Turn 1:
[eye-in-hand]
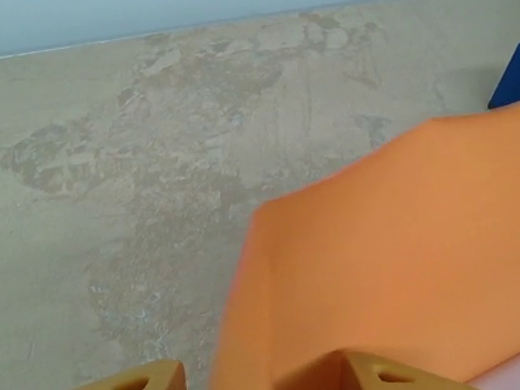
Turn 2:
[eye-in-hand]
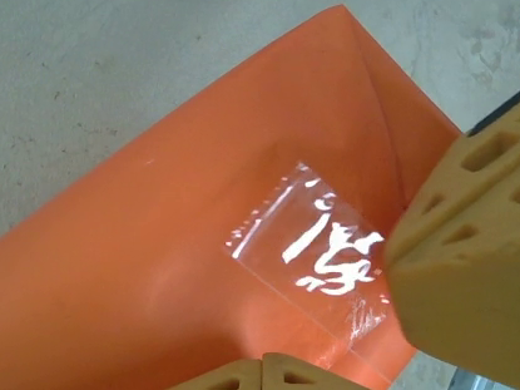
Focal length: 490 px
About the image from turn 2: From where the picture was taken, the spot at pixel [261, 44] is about 30 cm away.
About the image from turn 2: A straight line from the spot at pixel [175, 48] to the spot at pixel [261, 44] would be 6 cm long.
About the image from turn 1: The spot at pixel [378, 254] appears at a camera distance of 10 cm.
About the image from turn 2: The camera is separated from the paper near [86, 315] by 8 cm.
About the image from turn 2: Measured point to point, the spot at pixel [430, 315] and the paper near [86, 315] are 6 cm apart.
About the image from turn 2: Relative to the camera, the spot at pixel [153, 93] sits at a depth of 26 cm.
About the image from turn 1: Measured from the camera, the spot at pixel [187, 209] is 33 cm away.
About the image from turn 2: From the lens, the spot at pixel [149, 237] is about 9 cm away.
